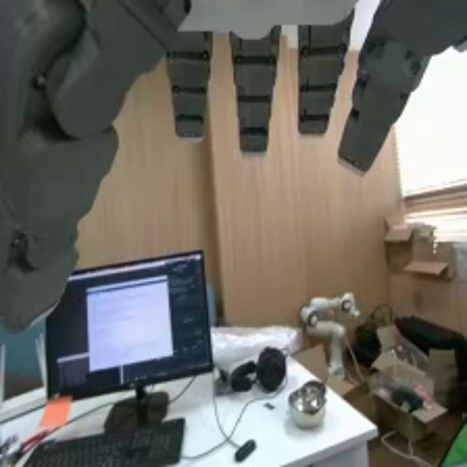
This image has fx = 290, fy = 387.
| measured distance the metal pot to the monitor | 23.7 inches |
| breadth of the metal pot | 3.8 inches |
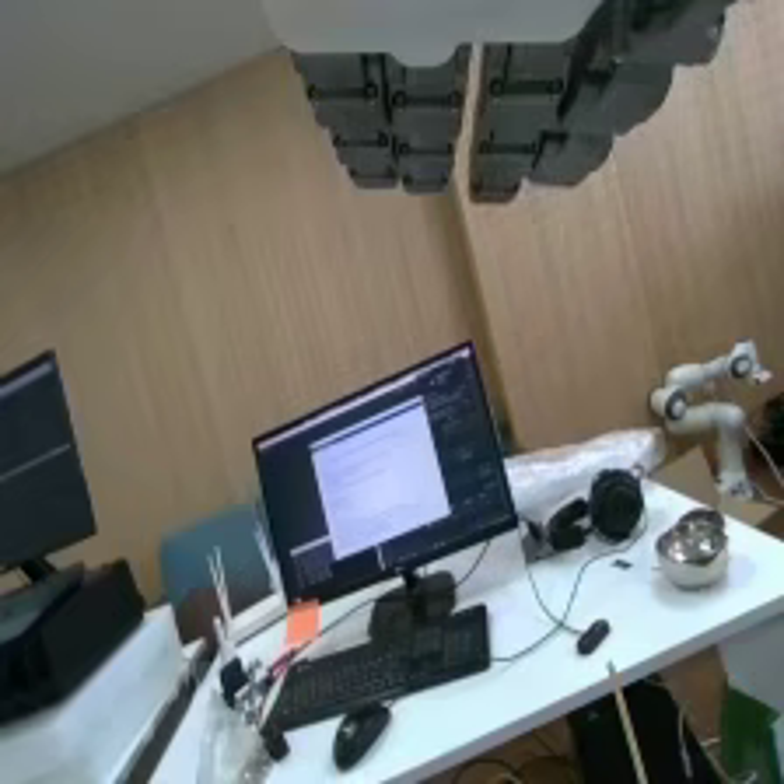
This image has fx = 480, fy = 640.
| measured distance the white desk to the monitor | 17.7 inches |
